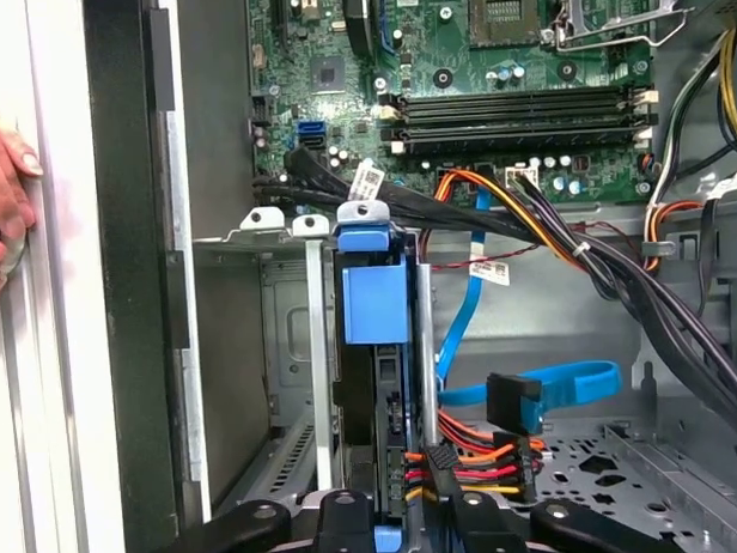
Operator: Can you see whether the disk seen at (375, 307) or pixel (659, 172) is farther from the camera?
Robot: pixel (659, 172)
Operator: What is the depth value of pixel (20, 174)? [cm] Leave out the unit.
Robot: 33
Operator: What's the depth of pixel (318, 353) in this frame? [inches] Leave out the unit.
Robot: 6
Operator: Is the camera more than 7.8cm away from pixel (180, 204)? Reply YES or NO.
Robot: YES.
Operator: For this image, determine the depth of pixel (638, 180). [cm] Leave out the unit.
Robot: 29
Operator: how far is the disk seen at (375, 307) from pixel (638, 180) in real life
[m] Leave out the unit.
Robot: 0.22
